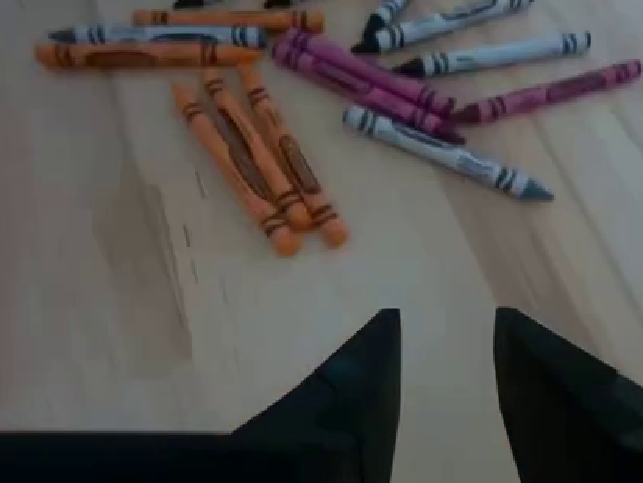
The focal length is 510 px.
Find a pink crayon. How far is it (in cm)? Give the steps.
Pixel: (292, 58)
Edges: (273, 48), (464, 141)
Apparent size = √((464 − 273)² + (141 − 48)²) = 212 px
Physical size ≈ 9.1 cm
Distance = focal length × physical size / apparent size = 510 × 9.1 / 212 = 21.9 cm
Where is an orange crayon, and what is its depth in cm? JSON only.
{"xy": [238, 168], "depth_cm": 19.9}
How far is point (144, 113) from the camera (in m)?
0.212
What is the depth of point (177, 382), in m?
0.176
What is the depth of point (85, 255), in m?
0.190
